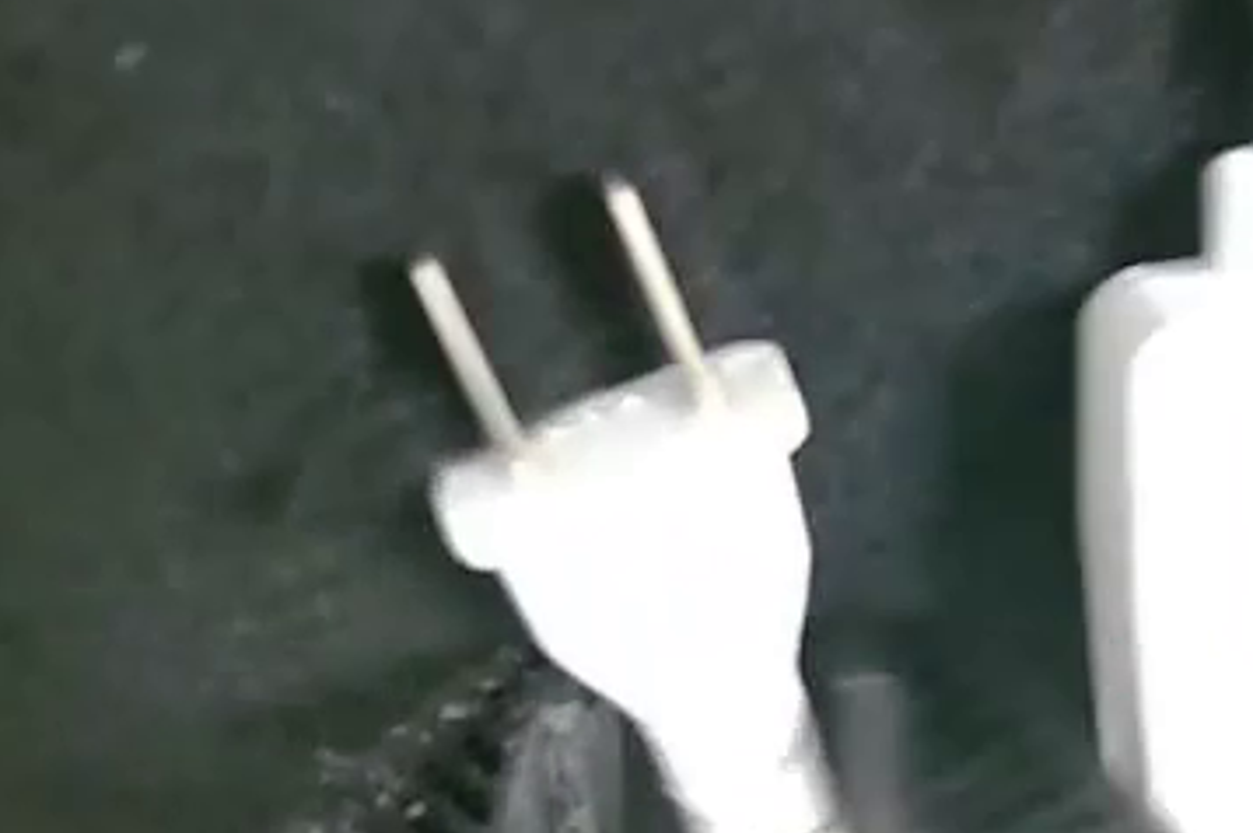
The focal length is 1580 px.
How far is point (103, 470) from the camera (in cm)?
11.0
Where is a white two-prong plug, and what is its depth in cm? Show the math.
Position in the image: (638, 519)
Edge pixels: (458, 555), (803, 523)
Apparent size = sqrt((803 - 458)^2 + (555 - 523)^2) = 346 px
Real size ≈ 2.3 cm
Distance from the camera = focal length * real size / apparent size = 1580 * 2.3 / 346 = 10.5 cm
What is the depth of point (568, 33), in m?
0.100
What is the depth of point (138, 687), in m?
0.118
